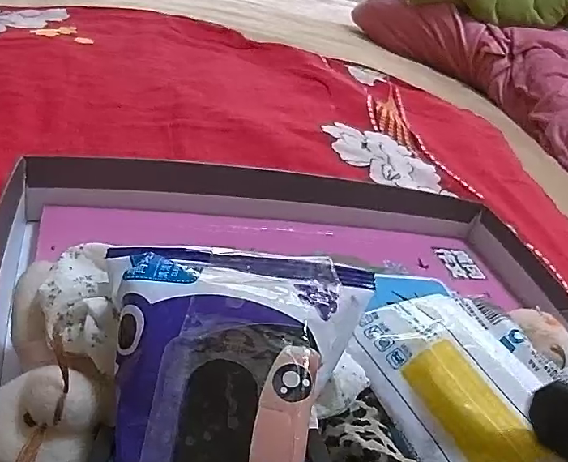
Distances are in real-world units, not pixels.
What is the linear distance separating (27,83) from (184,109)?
0.124 metres

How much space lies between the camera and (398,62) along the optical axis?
91.0 centimetres

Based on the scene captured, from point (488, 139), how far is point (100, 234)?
19.88 inches

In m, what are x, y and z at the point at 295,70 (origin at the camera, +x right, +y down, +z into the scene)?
(0.016, -0.174, 0.523)

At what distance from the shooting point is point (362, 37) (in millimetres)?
1017

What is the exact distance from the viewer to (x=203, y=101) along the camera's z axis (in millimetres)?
393

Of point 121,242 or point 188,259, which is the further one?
point 121,242

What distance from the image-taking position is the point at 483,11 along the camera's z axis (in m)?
0.932

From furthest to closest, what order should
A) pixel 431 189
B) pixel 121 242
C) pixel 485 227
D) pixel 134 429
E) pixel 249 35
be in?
1. pixel 249 35
2. pixel 431 189
3. pixel 485 227
4. pixel 121 242
5. pixel 134 429

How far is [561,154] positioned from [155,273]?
84.9 centimetres

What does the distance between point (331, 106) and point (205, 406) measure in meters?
0.420

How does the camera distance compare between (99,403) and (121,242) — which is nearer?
(99,403)

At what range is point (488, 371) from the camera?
0.487 feet

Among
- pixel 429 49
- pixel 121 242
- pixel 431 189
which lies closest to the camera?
pixel 121 242

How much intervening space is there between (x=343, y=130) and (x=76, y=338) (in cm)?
35.4

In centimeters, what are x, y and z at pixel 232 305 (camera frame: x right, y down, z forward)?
(-1.2, 1.7, 11.5)

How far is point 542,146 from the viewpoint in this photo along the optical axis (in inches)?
31.79

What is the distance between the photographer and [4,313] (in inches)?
6.59

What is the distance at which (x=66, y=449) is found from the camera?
0.102m

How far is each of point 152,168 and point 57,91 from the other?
148 mm

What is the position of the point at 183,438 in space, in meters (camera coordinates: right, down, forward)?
(-0.020, 0.042, 0.095)

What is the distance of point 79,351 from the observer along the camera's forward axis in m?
0.121
